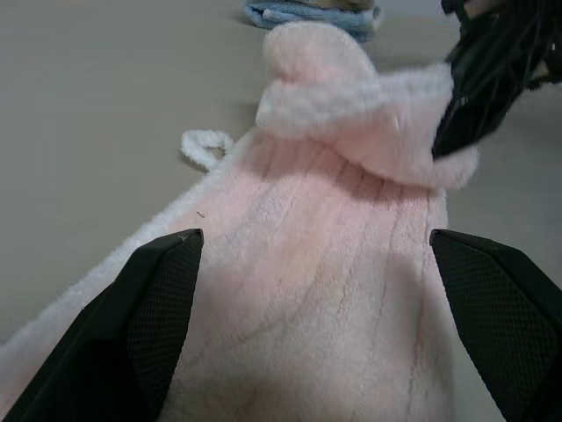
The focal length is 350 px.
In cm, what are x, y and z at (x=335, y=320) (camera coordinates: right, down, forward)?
(1.6, 3.2, 10.4)

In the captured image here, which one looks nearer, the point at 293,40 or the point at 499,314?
the point at 499,314

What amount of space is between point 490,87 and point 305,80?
7.2 centimetres

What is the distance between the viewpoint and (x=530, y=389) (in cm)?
6.3

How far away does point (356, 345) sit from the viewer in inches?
3.87

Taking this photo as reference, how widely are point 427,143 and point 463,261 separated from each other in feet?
0.213

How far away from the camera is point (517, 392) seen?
2.62 inches

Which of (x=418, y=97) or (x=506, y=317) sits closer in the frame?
(x=506, y=317)

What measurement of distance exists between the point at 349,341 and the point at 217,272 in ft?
0.149

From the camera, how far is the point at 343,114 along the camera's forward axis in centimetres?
13.0

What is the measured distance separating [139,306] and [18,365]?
0.187 ft

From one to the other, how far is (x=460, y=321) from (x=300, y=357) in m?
0.043

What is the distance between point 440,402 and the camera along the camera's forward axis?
0.293ft

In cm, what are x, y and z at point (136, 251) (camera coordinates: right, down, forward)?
(-3.3, 0.9, 7.8)

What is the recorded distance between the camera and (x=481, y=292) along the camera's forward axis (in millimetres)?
79

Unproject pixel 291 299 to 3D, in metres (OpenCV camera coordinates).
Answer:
(0.003, 0.027, 0.107)

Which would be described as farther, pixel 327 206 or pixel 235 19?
pixel 235 19

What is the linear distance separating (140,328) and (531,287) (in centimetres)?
7.4

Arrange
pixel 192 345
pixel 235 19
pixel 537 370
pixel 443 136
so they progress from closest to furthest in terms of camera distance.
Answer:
pixel 537 370, pixel 192 345, pixel 443 136, pixel 235 19

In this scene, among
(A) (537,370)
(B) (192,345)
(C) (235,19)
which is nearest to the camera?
(A) (537,370)

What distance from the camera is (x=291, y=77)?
0.144 m

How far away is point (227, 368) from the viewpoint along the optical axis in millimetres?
91

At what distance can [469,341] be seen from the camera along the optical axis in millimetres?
83
